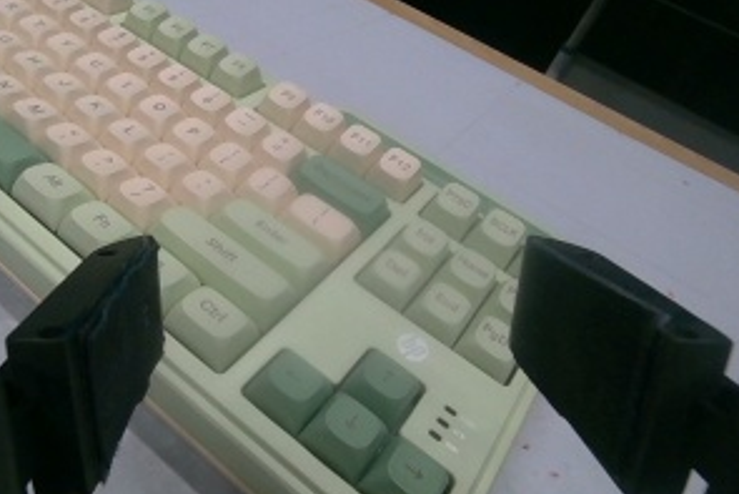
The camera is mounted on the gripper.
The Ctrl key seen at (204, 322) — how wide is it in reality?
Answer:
0.9 in.
